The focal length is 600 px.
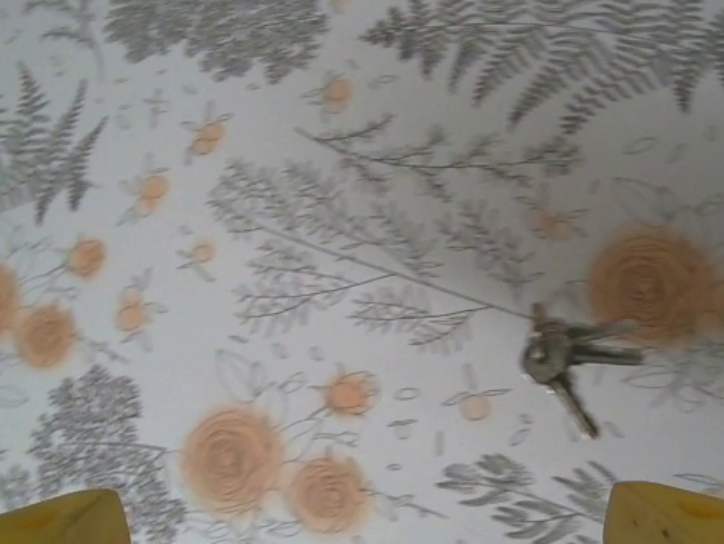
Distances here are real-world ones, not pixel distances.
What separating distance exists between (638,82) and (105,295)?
244 mm

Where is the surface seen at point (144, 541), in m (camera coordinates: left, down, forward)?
(0.087, 0.107, 0.234)

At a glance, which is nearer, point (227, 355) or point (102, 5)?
point (227, 355)

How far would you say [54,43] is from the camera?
1.031ft

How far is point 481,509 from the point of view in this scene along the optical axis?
0.213 m

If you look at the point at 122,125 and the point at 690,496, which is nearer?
the point at 690,496

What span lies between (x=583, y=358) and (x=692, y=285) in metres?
0.048

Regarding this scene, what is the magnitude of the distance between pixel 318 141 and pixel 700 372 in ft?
0.578

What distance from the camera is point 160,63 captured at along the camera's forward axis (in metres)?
0.296

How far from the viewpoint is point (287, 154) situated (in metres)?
0.268

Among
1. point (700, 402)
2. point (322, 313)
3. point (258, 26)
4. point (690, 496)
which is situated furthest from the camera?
point (258, 26)

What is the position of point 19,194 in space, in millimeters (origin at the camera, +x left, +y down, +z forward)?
(168, -38, 293)

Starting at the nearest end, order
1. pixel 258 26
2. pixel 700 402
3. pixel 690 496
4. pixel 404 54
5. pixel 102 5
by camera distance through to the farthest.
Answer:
1. pixel 690 496
2. pixel 700 402
3. pixel 404 54
4. pixel 258 26
5. pixel 102 5

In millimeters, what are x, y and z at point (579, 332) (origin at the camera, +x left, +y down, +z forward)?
(-81, 22, 223)

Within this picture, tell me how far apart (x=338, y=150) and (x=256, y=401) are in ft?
0.368

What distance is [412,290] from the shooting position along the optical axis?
0.240 m

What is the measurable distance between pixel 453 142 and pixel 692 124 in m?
0.093

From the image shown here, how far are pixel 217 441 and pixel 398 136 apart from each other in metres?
0.147

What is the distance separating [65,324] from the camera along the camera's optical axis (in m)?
0.268

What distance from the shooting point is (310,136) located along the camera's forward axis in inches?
10.56

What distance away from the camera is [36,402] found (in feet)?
0.854

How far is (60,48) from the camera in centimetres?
31.3

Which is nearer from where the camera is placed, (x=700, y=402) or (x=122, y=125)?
(x=700, y=402)
